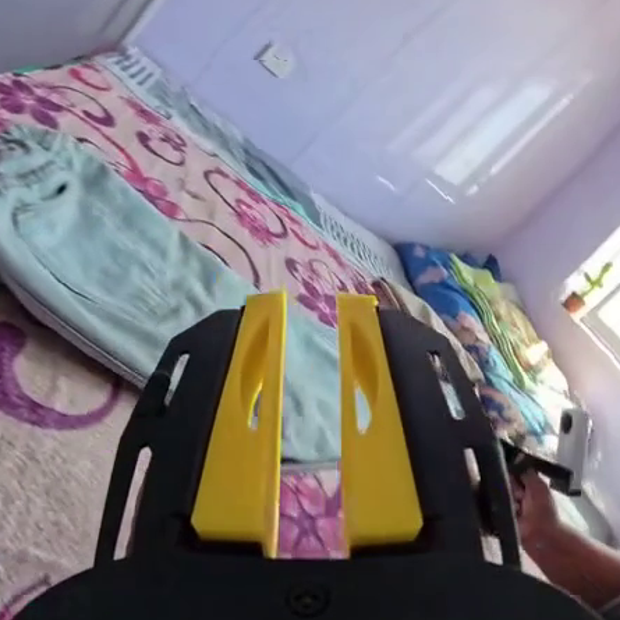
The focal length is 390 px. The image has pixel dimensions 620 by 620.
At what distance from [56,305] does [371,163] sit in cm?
173.9

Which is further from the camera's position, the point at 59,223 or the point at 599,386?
the point at 599,386

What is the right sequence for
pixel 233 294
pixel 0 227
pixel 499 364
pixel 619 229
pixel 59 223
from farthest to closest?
pixel 619 229 → pixel 499 364 → pixel 233 294 → pixel 59 223 → pixel 0 227

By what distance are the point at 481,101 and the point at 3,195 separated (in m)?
2.021

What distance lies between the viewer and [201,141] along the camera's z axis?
1.054 m

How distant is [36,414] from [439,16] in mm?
1955

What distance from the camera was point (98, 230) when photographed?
0.396 m

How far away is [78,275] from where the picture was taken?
1.098ft

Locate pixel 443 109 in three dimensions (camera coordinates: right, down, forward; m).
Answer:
(0.643, -0.961, 1.667)

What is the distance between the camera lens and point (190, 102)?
1292 millimetres

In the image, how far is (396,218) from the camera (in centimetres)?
198.8

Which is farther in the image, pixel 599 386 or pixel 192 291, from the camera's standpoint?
pixel 599 386

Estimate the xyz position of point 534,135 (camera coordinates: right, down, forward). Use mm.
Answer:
(1236, -950, 1811)

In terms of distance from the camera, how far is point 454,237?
2135mm

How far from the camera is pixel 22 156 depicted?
27.9cm

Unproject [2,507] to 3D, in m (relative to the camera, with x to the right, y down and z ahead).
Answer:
(-0.185, 0.120, 0.175)

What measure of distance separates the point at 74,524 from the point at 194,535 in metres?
0.214

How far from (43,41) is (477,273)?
2.273m

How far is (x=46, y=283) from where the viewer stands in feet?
0.877

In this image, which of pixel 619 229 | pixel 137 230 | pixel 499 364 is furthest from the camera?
pixel 619 229

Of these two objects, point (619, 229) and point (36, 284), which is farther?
point (619, 229)

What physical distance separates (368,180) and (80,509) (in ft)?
6.050

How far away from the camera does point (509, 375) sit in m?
1.265
